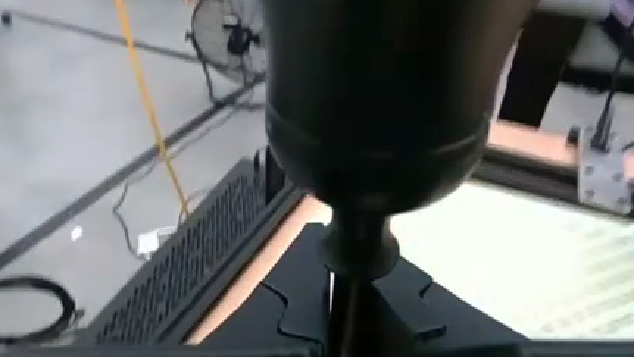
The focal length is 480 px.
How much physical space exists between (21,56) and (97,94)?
2.600 feet

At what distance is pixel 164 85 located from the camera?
2.606 metres

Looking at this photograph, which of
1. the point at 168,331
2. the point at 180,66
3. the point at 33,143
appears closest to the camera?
the point at 168,331

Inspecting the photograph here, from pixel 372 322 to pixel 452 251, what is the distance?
0.844ft

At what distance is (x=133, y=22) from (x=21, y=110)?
4.295ft

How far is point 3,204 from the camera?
5.724ft

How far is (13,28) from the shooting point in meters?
3.147

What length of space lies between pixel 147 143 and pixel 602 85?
1.805 metres

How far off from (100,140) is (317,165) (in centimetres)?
230.3

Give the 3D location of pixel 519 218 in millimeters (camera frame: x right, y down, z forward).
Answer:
(143, 28, 350)

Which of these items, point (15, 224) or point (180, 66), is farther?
point (180, 66)

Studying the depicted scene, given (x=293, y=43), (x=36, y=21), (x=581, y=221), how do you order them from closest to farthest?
(x=293, y=43), (x=581, y=221), (x=36, y=21)

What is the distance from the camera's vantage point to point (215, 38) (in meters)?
2.387

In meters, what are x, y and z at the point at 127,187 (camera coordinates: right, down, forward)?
(-0.768, 0.035, 1.868)

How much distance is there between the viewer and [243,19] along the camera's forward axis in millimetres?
2360

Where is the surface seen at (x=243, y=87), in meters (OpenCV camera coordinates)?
(-0.411, -0.504, 2.588)

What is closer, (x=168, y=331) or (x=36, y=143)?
(x=168, y=331)

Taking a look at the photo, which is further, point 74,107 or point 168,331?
point 74,107

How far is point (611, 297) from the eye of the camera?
11.75 inches

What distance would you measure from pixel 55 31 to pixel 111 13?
44.7cm

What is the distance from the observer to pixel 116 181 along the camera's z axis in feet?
6.233

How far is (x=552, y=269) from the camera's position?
0.313m

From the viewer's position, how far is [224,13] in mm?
2371
